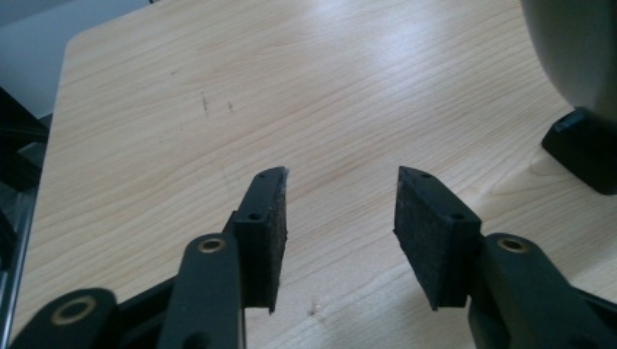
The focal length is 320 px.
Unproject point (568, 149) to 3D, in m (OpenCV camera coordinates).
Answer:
(0.142, -0.014, 0.171)

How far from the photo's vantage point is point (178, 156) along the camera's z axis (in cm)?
24.7

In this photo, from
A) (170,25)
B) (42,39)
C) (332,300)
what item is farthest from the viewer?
(42,39)

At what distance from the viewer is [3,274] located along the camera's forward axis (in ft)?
2.980

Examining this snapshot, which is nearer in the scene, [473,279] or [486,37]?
[473,279]

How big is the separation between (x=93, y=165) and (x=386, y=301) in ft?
0.825

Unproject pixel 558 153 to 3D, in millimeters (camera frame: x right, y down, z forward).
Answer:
(142, -12, 178)

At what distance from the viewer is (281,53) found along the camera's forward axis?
30.3 centimetres

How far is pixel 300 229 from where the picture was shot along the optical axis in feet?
0.615

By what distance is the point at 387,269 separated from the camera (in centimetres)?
16.3

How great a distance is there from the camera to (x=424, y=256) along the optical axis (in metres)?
0.086

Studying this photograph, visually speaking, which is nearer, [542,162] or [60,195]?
[542,162]

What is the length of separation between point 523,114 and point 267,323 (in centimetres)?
20.2

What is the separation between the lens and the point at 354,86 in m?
0.254

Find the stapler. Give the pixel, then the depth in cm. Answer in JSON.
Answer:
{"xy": [581, 146], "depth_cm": 16.6}

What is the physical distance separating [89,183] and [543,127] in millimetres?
326

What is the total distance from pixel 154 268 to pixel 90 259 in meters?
0.051

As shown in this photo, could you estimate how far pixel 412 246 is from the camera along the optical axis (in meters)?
0.095
